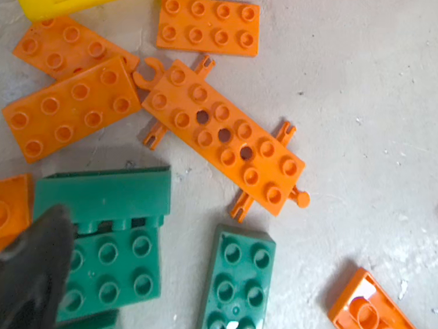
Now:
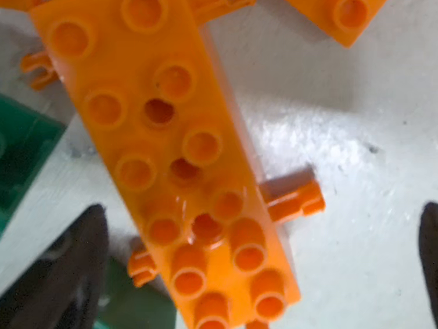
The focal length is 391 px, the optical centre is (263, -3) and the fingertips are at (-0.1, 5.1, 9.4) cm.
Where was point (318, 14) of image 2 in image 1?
[237, 48]
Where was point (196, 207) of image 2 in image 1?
[238, 143]
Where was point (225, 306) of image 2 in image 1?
[275, 183]
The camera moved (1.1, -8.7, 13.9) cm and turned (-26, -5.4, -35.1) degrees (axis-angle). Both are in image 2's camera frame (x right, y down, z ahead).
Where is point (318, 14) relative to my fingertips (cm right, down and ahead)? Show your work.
In image 1: (237, 48)
Lens distortion: small
Corrected for the turn = (237, 48) rotated by (26, 5.4, 35.1) degrees = (301, -137)
Shift in y = -137 − 14 = -151 px
Pixels from centre = -137 − (-3) = -134 px
Depth = (focal length × move down − pixels from centre × move ahead) / shift = (391 × (-8.7) − (-134) × 13.9) / (-151) = (-3401.7 − (-1862.6)) / (-151) = -1539.1 / (-151) = 10.2 cm
Right of the camera = (x − centre x) × depth / focal length = (318 − 263) × 10.2 / 391 = 1.4 cm
Down from the camera = (y − centre y) × depth / focal length = (14 − (-3)) × 10.2 / 391 = 0.4 cm
Offset = (right, down, depth) − fingertips = (1.4, 0.4, 10.2) − (-0.1, 5.1, 9.4) = (1.5, -4.7, 0.8) cm
Would closing now pinch that exact spot? no
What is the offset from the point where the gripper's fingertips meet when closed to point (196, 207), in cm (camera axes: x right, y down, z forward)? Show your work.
In image 1: (238, 143)
Lens distortion: small
Corrected for the turn = (238, 143) rotated by (26, 5.4, 35.1) degrees = (250, -58)
Shift in y = -58 − 207 = -265 px
Pixels from centre = -58 − (-3) = -55 px
Depth = (focal length × move down − pixels from centre × move ahead) / shift = (391 × (-8.7) − (-55) × 13.9) / (-265) = (-3401.7 − (-764.5)) / (-265) = -2637.2 / (-265) = 10.0 cm
Right of the camera ≈ -1.7 cm
Down from the camera ≈ 5.0 cm
Offset = (right, down, depth) − fingertips = (-1.7, 5.0, 10.0) − (-0.1, 5.1, 9.4) = (-1.6, -0.1, 0.6) cm
Would closing now pinch that exact spot? maybe
